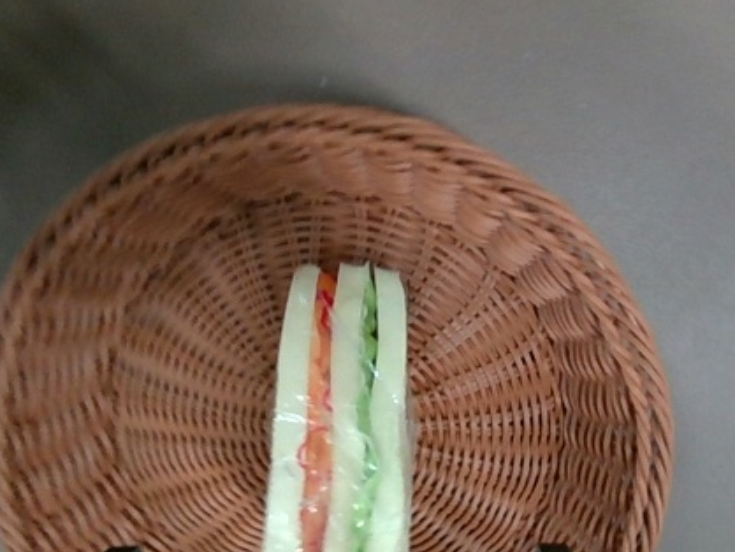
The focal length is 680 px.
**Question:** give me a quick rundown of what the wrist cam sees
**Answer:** A brown woven wicker basket sits on a plain grey surface. Inside it is a sandwich in clear wrap, with pale bread and orange, red and green filling layers. Small dark bits, probably the gripper's tips, show at the bottom edge.

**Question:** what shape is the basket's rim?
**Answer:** Round

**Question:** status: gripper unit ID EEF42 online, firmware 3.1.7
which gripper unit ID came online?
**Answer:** EEF42

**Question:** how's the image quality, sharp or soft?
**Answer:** Somewhat soft and grainy

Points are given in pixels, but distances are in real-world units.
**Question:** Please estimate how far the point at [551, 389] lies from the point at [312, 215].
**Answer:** about 13.6 centimeters

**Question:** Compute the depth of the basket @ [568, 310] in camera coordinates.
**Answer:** about 27.6 centimeters

